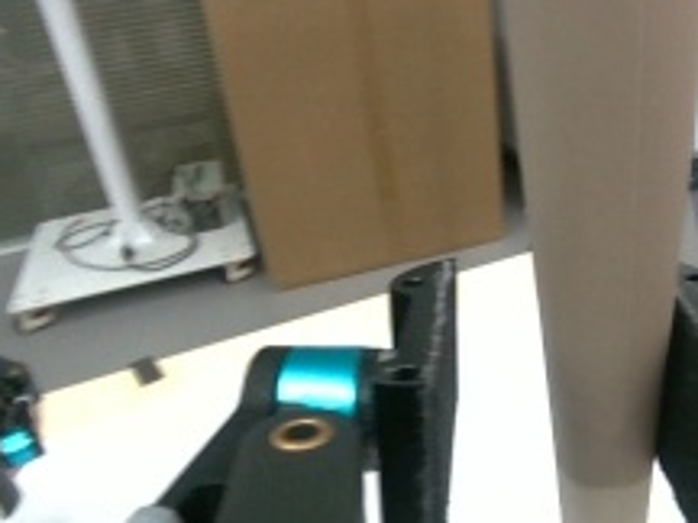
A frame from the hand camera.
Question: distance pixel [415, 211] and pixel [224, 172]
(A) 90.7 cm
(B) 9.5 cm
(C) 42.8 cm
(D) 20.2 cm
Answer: (A) 90.7 cm

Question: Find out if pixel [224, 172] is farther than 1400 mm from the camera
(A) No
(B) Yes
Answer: (B) Yes

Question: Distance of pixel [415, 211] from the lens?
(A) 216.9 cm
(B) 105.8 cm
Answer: (A) 216.9 cm

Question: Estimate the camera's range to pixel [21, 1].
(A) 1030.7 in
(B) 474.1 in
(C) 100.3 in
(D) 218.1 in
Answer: (C) 100.3 in

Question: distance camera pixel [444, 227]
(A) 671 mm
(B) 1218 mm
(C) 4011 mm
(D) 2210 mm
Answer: (D) 2210 mm

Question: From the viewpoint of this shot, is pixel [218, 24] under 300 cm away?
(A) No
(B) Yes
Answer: (B) Yes

